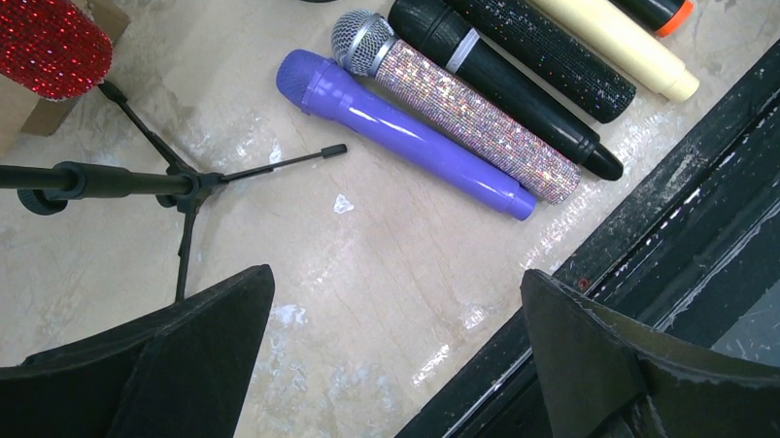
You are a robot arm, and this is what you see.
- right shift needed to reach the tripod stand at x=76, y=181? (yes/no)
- no
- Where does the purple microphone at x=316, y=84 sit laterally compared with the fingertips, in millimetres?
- 70 mm left
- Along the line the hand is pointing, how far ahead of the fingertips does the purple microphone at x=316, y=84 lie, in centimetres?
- 20.3 cm
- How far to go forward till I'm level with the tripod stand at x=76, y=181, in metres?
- 0.070 m
